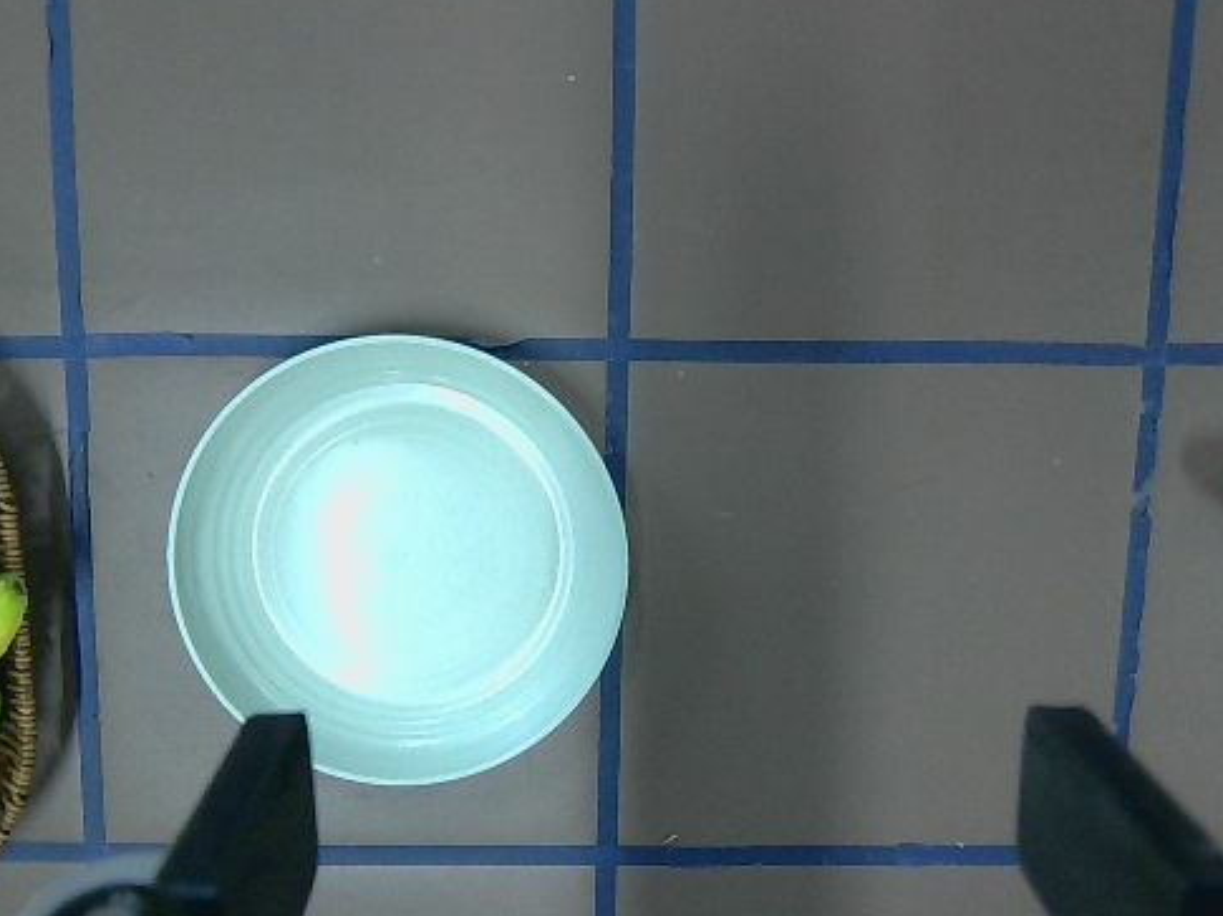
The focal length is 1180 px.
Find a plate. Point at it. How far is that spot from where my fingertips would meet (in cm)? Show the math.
Where the fingertips would meet: pixel (664, 734), depth ≈ 15.9 cm
Plate: pixel (399, 533), depth ≈ 52.2 cm
Ahead = object depth - fingertip depth = 52.2 - 15.9 = 36.3 cm
Right of the fingertips ≈ -9.1 cm
Down from the fingertips ≈ -0.1 cm
Straight-line distance = sqrt(ahead^2 + right^2 + down^2) = sqrt(36.3^2 + (-9.1)^2 + (-0.1)^2) = 37.4 cm
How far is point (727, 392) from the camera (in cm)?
52.2
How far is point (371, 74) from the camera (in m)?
0.501
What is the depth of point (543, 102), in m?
0.504
